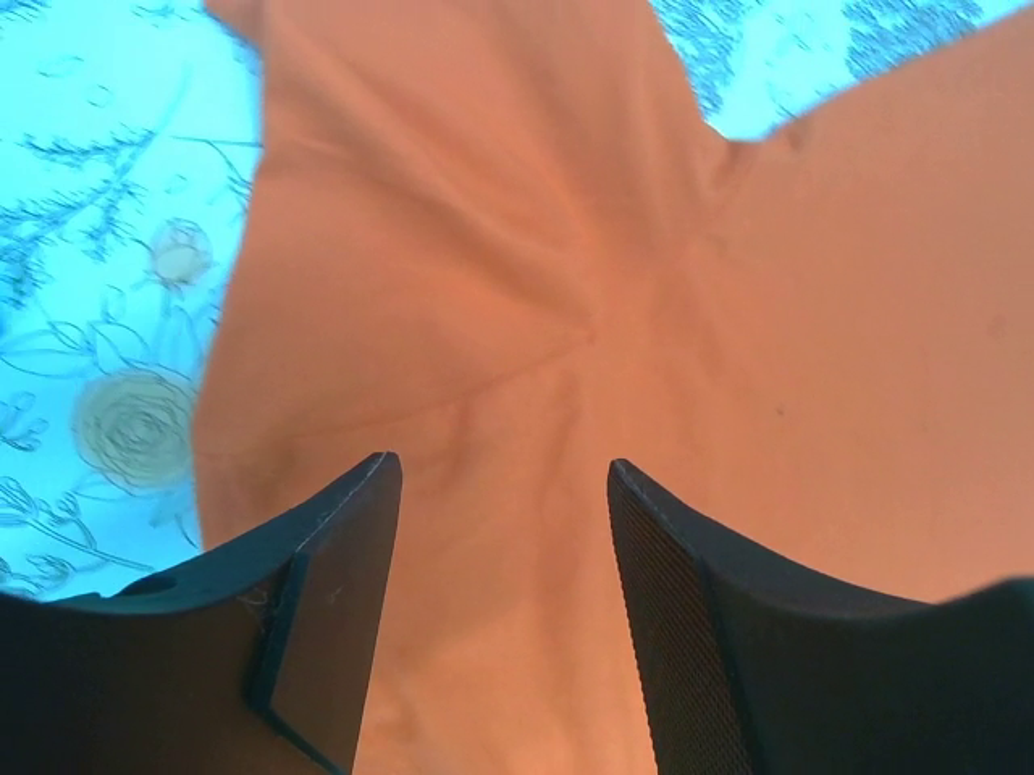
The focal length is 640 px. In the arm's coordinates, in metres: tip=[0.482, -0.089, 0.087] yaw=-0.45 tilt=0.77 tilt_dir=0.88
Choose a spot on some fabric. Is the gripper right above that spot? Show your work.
Fabric: pixel (514, 278)
Going straight down, the gripper lands at: (454, 419)
Error right in the image ≈ 0.020 m
Error up in the image ≈ 0.048 m
Image right, in the arm's axes = (cos(yaw), sin(yaw)) = (cos(-0.45), sin(-0.45)) = (0.900, -0.435)
Image up, in the arm's axes = (-sin(yaw), cos(yaw)) = (0.435, 0.900)
Move = error right × image right + error up × image up = 0.020 × (0.900, -0.435) + 0.048 × (0.435, 0.900) = (0.039, 0.035) m
Goal = tip + move = (0.482, -0.089) + (0.039, 0.035) = (0.521, -0.054) m
Distance to move = √(0.039² + 0.035²) = 0.052 m
Lined up (within 0.02 m)? 0.052 ≥ 0.02, so no
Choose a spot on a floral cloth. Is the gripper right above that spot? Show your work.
Floral cloth: pixel (131, 149)
Going straight down, the gripper lands at: (454, 419)
Error right in the image ≈ -0.095 m
Error up in the image ≈ 0.084 m
Image right, in the arm's axes = (cos(yaw), sin(yaw)) = (cos(-0.45), sin(-0.45)) = (0.900, -0.435)
Image up, in the arm's axes = (-sin(yaw), cos(yaw)) = (0.435, 0.900)
Move = error right × image right + error up × image up = -0.095 × (0.900, -0.435) + 0.084 × (0.435, 0.900) = (-0.049, 0.117) m
Goal = tip + move = (0.482, -0.089) + (-0.049, 0.117) = (0.433, 0.028) m
Distance to move = √((-0.049)² + 0.117²) = 0.127 m
Lined up (within 0.02 m)? 0.127 ≥ 0.02, so no
